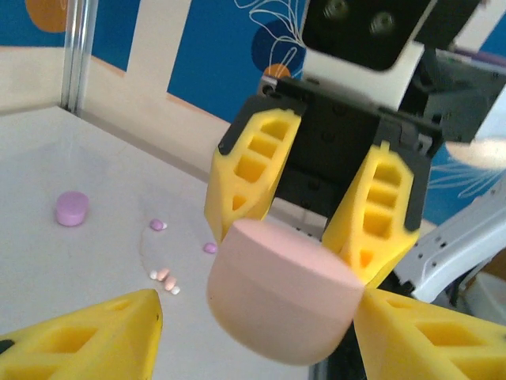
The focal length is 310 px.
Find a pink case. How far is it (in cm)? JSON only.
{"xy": [277, 301], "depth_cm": 7.1}
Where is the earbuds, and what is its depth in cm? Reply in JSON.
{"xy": [164, 279], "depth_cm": 44.1}
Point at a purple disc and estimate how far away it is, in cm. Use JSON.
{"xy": [72, 207], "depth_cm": 45.2}
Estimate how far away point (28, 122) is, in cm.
63.6
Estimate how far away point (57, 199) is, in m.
0.492
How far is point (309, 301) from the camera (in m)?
0.071
